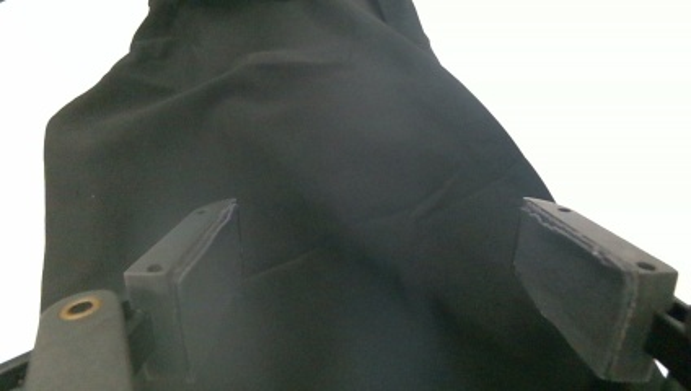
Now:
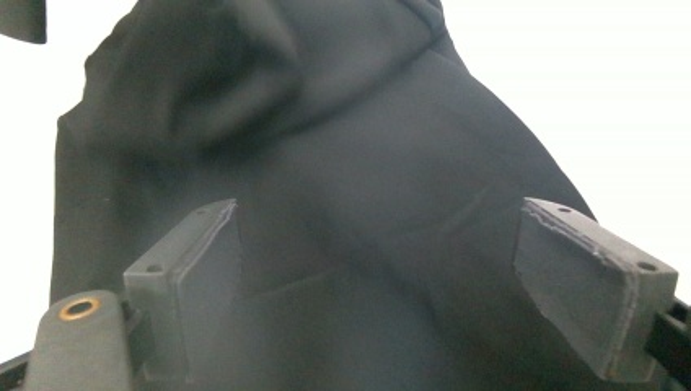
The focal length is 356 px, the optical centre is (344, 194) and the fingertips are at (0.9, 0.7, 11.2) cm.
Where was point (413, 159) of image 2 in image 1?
[386, 150]
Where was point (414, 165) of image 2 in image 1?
[387, 155]
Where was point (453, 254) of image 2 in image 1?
[423, 237]
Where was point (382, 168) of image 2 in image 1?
[357, 160]
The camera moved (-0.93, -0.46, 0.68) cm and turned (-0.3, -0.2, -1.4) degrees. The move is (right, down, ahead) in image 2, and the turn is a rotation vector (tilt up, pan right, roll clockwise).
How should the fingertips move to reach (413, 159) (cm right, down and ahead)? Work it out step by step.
Same point in image 1: (386, 150)
Lens distortion: small
With the camera's turn undone = (386, 150) rotated by (0.3, 0.2, 1.4) degrees = (388, 149)
Shift in x = 388 - 413 = -25 px
Pixels from centre = 388 - 344 = 44 px
Depth = (focal length * move right - pixels from centre * move ahead) / shift = (356 * (-0.93) - 44 * 0.68) / (-25) = (-331.08 - 29.92) / (-25) = -361 / (-25) = 14.4 cm
Right of the camera = (x - centre x) * depth / focal length = (413 - 344) * 14.4 / 356 = 2.8 cm
Down from the camera = (y - centre y) * depth / focal length = (159 - 194) * 14.4 / 356 = -1.4 cm
Offset = (right, down, depth) - fingertips = (2.8, -1.4, 14.4) - (0.9, 0.7, 11.2) = (1.9, -2.1, 3.2) cm
Between the fingers? no
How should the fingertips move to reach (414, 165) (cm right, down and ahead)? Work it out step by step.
Same point in image 1: (387, 155)
Lens distortion: small
With the camera's turn undone = (387, 155) rotated by (0.3, 0.2, 1.4) degrees = (389, 154)
Shift in x = 389 - 414 = -25 px
Pixels from centre = 389 - 344 = 45 px
Depth = (focal length * move right - pixels from centre * move ahead) / shift = (356 * (-0.93) - 45 * 0.68) / (-25) = (-331.08 - 30.6) / (-25) = -361.68 / (-25) = 14.5 cm
Right of the camera = (x - centre x) * depth / focal length = (414 - 344) * 14.5 / 356 = 2.9 cm
Down from the camera = (y - centre y) * depth / focal length = (165 - 194) * 14.5 / 356 = -1.2 cm
Offset = (right, down, depth) - fingertips = (2.9, -1.2, 14.5) - (0.9, 0.7, 11.2) = (2.0, -1.9, 3.3) cm
Between the fingers? no
